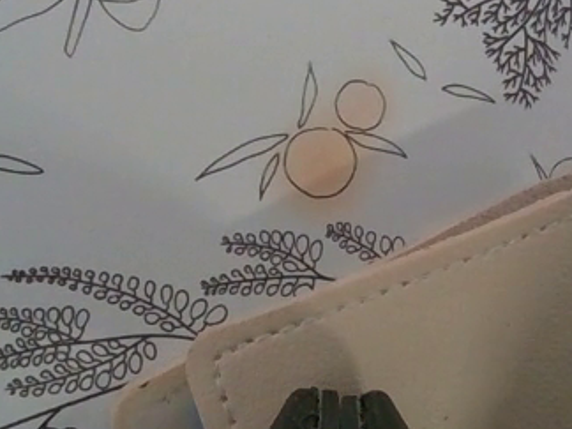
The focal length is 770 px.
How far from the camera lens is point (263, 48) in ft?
0.364

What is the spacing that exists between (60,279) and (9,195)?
0.042ft

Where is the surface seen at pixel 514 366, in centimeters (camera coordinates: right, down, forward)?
(3.1, 2.0, 10.3)

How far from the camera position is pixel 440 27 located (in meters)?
0.121

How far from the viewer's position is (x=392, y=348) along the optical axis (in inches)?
3.94

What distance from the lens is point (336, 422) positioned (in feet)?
0.277

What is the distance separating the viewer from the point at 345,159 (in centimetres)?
11.5

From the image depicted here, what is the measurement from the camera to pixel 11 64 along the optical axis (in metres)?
0.100

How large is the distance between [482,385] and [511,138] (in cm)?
4.3

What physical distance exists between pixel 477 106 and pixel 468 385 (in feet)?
0.150

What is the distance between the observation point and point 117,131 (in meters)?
0.104

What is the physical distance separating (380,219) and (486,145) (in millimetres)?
23

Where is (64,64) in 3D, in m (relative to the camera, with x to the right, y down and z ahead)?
(-0.029, -0.020, 0.102)

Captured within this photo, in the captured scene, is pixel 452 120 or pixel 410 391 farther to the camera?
pixel 452 120

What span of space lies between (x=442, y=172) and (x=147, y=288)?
0.161 ft

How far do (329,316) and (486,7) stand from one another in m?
0.060

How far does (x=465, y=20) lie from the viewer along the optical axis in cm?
12.2

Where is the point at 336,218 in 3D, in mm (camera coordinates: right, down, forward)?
(8, 0, 115)

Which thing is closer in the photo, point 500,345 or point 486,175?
point 500,345

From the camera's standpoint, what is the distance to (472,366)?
0.335 feet
